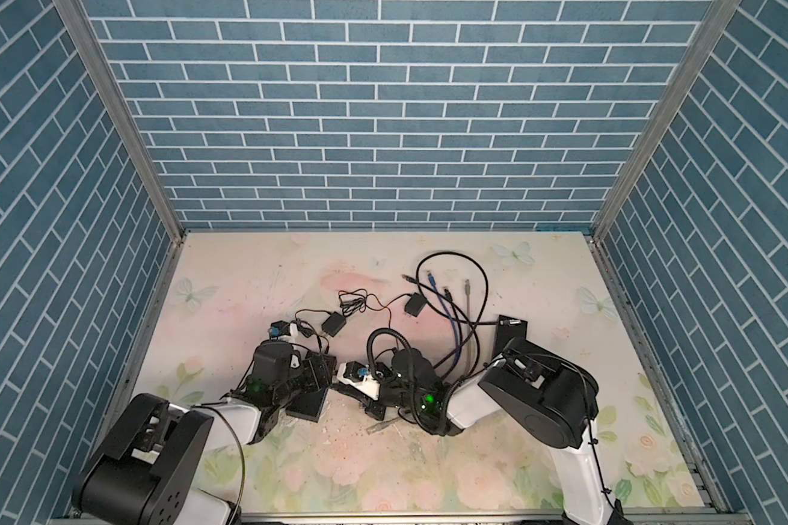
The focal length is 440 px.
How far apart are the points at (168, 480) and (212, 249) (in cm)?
85.4
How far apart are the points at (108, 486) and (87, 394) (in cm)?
53.7
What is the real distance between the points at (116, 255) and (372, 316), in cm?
59.3
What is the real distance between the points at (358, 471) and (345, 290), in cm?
42.3
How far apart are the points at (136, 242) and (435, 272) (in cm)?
74.4
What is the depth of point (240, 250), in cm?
121.1
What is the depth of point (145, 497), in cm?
43.4
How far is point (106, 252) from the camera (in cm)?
95.3
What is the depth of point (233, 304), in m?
1.09
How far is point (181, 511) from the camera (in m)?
0.53
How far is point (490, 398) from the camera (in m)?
0.58
